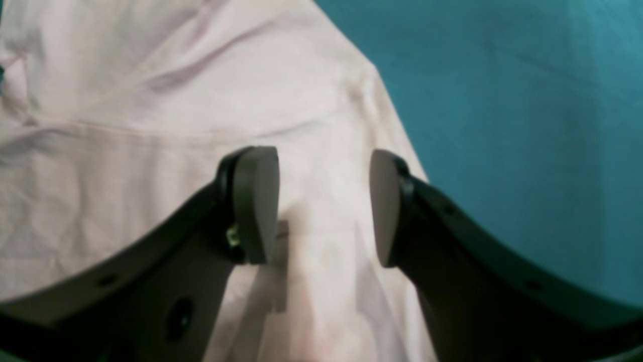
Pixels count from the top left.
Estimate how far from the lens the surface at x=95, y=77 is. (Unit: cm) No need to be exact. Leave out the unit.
17
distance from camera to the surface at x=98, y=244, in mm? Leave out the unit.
172
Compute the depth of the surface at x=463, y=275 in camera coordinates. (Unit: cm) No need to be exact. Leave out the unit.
6
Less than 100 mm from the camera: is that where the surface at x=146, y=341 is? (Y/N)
Y
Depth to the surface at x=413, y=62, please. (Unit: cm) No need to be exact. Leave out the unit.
17
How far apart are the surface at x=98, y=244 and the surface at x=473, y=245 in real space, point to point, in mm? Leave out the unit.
208
